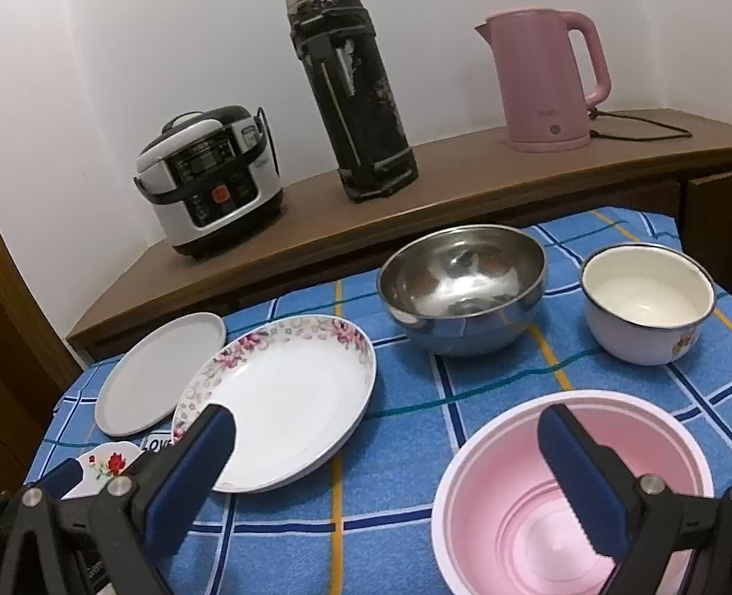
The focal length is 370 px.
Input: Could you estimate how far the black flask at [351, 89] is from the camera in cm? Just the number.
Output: 40.8
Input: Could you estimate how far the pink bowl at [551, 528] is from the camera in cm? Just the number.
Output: 13.6
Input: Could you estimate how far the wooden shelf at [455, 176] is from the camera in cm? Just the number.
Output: 47.7
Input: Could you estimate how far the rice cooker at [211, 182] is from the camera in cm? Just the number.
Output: 45.8
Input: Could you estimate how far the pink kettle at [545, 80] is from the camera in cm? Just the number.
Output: 42.0
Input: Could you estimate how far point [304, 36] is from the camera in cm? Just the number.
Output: 37.4
